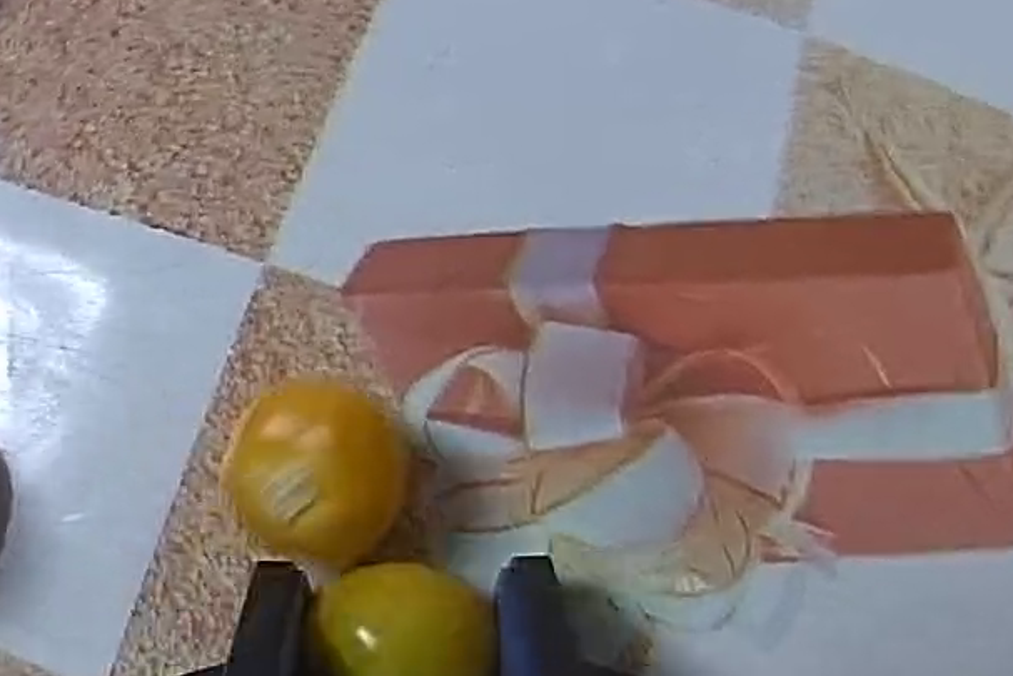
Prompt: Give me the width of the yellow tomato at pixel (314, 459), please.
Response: ~21 millimetres.

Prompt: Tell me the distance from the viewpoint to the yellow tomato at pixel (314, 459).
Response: ~116 millimetres.

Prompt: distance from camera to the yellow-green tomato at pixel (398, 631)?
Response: ~111 millimetres.

